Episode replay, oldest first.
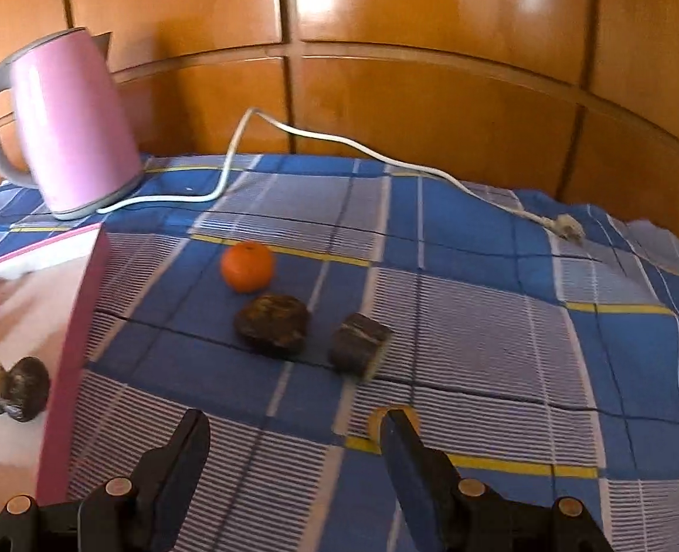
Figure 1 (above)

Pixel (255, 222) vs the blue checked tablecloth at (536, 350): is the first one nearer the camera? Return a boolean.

false

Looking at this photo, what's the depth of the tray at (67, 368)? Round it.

17 centimeters

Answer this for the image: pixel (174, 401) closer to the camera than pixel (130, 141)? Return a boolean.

true

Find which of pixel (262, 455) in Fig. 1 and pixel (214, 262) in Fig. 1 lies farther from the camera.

pixel (214, 262) in Fig. 1

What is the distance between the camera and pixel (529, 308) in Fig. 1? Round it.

27 centimeters

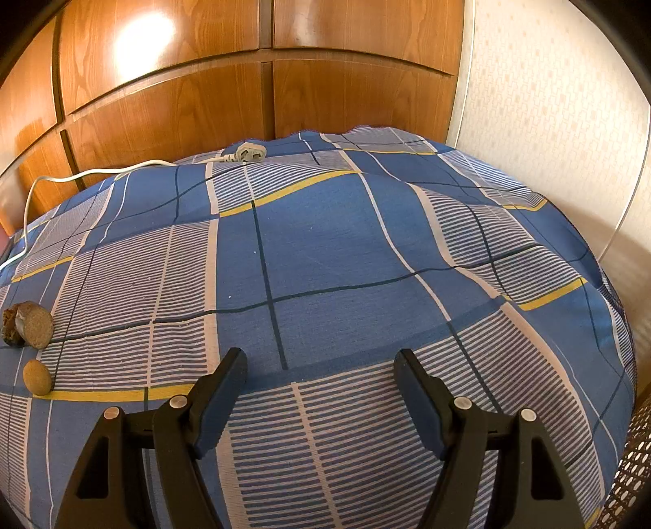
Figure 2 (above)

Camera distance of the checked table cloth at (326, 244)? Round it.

18 centimeters

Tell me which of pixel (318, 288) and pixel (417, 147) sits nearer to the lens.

pixel (318, 288)

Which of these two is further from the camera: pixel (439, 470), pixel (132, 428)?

pixel (439, 470)

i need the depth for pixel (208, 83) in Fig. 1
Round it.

45 centimeters

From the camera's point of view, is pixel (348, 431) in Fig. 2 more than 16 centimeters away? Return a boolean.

false

